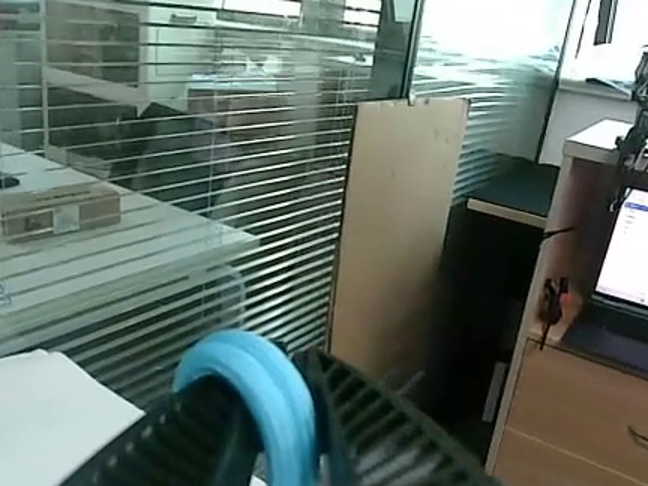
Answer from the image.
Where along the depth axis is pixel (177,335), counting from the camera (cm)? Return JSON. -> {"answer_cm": 102.9}
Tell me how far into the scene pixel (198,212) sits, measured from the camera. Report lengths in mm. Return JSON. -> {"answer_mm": 1011}
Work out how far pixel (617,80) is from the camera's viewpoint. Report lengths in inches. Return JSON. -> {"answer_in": 85.3}
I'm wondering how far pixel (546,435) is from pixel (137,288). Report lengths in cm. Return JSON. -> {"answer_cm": 90.5}
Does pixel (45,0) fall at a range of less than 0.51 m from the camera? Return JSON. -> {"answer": false}
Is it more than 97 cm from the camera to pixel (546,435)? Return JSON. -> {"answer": true}
